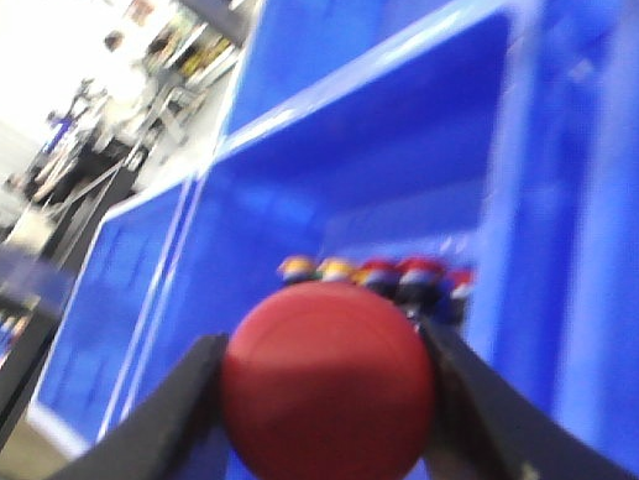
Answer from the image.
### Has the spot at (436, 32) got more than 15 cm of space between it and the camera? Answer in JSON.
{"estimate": true}

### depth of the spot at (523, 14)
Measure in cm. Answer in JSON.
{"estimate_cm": 31.1}

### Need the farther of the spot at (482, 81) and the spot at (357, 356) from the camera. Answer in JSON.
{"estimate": "spot at (482, 81)"}

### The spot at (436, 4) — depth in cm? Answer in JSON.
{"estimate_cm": 70.5}

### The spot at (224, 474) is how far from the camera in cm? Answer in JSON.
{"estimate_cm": 10.8}

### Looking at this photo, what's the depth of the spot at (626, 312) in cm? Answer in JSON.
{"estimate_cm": 21.8}

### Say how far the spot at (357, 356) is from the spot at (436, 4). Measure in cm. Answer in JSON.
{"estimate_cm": 68.2}

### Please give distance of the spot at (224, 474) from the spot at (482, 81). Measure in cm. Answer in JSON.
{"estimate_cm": 33.8}

